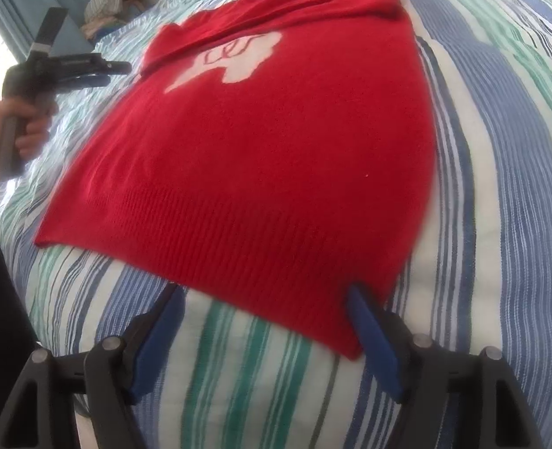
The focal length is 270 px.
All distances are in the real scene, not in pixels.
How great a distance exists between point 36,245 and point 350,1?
1.384ft

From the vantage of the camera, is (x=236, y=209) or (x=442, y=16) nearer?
(x=236, y=209)

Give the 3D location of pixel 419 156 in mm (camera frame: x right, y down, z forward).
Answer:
(70, -32, 117)

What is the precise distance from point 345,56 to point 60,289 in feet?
0.913

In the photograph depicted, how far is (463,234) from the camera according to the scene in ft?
0.314

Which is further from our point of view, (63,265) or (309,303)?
(63,265)

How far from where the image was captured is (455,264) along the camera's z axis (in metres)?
0.092

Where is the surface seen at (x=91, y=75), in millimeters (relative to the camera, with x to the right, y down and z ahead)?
(-215, -174, 228)

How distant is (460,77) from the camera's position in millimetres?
134

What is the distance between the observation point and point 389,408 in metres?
0.076

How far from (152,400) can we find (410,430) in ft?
0.369

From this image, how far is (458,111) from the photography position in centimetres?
12.3

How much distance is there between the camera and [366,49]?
0.562 ft

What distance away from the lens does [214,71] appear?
0.723 ft

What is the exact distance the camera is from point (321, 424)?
8.0 centimetres

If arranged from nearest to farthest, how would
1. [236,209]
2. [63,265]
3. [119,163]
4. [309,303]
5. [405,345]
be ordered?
[405,345]
[309,303]
[236,209]
[63,265]
[119,163]

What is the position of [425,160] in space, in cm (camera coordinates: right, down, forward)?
(7.3, -3.1, 11.6)

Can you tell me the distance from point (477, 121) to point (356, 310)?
126mm

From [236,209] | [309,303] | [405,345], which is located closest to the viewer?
[405,345]

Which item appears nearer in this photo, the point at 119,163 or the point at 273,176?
the point at 273,176

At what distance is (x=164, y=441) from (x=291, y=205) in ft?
0.426

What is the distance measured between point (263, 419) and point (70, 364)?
2.87 inches

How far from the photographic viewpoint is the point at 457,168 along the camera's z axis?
109 millimetres
